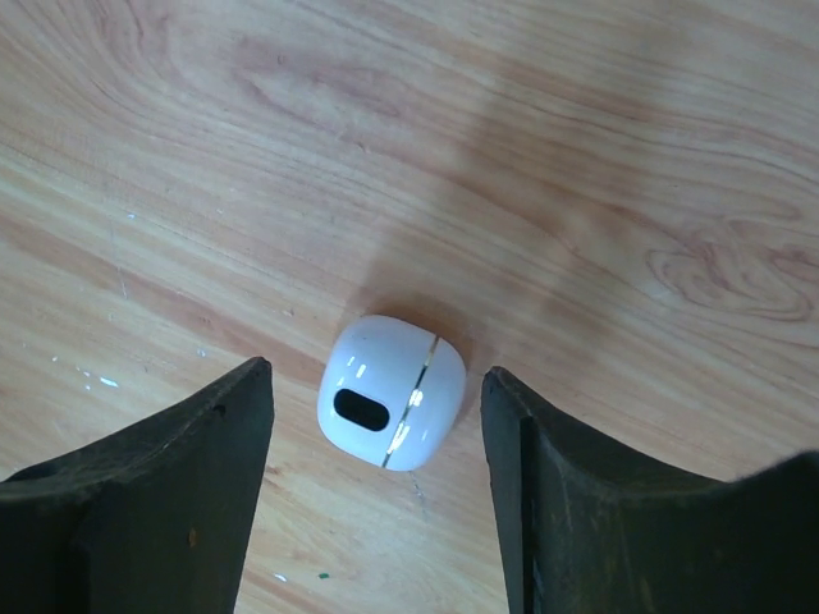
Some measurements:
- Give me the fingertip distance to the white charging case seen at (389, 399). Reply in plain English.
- Straight-line range from the fingertips to the white charging case: 0.9 in.
